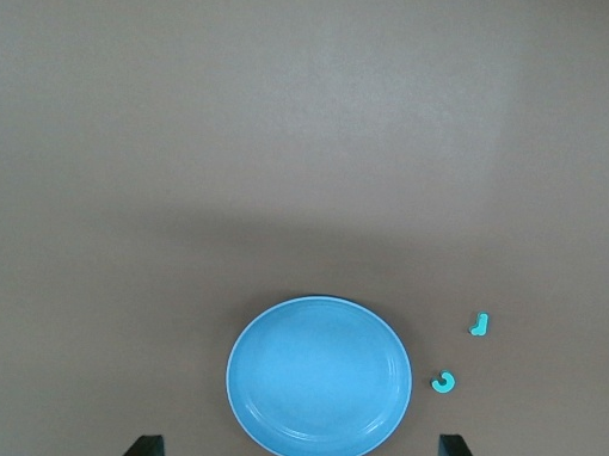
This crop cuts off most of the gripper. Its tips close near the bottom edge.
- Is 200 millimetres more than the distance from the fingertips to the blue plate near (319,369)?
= no
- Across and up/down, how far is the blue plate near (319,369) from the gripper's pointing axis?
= 4 millimetres left, 78 millimetres down
